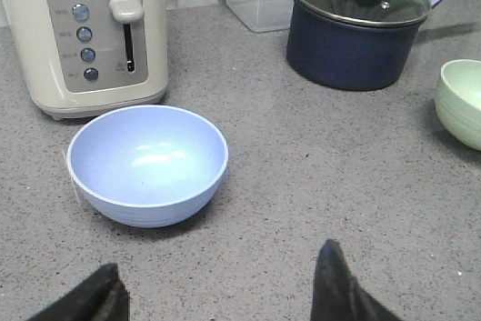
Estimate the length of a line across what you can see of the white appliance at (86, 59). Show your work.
Real size ≈ 14.2 cm
Opposite edges: (20, 59), (166, 59)
Size in pixels = 166 − 20 = 146 px
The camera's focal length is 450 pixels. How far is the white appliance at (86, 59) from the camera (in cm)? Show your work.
Distance = focal length × real size ÷ size in pixels = 450 × 14.2 ÷ 146 = 43.8 cm
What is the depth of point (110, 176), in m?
0.410
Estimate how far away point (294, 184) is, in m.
0.442
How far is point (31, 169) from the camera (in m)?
0.435
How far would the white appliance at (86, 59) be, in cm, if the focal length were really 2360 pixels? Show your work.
Distance = focal length × real size ÷ size in pixels = 2360 × 14.2 ÷ 146 = 229.5 cm
